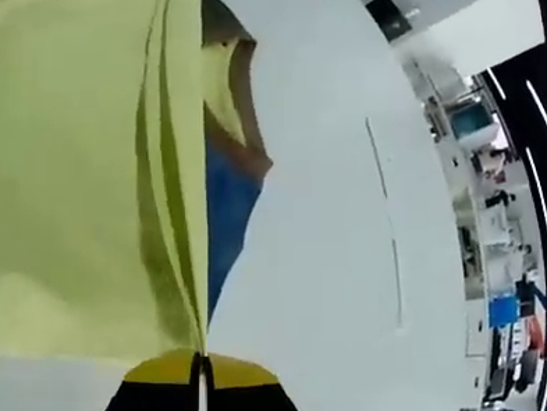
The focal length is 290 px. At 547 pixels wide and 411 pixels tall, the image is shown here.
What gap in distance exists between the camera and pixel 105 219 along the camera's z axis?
0.388ft

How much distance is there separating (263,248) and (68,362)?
13.4 cm

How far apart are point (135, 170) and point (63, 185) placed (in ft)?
0.127

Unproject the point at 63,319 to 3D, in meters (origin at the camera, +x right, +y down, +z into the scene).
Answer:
(-0.084, 0.047, 0.092)

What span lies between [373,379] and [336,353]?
8.6 centimetres

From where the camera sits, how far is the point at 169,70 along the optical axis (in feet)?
0.551

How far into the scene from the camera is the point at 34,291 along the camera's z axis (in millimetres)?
87

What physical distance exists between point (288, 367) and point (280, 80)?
0.830 feet

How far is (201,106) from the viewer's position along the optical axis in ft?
0.572

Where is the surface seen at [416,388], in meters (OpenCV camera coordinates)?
(0.232, 0.254, 0.339)

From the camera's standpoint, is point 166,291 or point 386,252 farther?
point 386,252

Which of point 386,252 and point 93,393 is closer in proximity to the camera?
point 93,393

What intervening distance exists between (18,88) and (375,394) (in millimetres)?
384

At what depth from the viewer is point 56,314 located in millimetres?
90

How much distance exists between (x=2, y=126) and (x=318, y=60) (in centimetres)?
37.5

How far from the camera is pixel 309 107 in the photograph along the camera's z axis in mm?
299

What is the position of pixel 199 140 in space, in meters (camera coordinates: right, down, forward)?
(-0.042, -0.038, 0.165)

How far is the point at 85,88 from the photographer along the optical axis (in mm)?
130

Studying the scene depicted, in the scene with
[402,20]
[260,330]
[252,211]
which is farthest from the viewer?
[402,20]

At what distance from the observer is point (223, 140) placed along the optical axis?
0.618 ft

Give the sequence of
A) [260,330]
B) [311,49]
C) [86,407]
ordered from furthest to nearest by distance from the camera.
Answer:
[311,49], [260,330], [86,407]

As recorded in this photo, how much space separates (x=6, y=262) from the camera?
0.267ft

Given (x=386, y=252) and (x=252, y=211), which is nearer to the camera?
(x=252, y=211)
